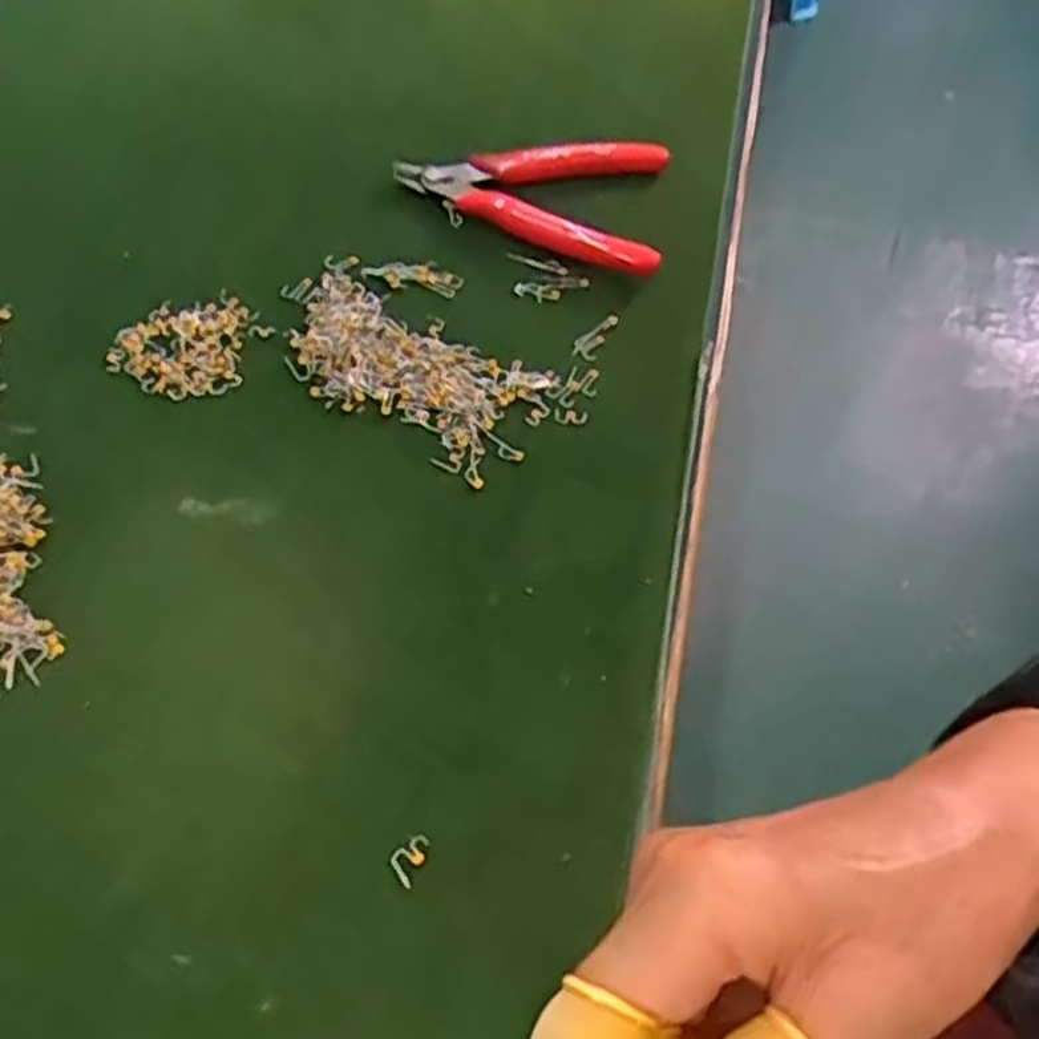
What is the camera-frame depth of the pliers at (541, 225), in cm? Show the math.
Edge pixels: (395, 164), (659, 267)
Real size across the view ≈ 12.8 cm
Size in the image = √((659 - 395)² + (267 - 164)²) = 283 px
Focal length ≈ 1010 px
Distance from the camera = focal length · real size / size in the image = 1010 · 12.8 / 283 = 45.7 cm
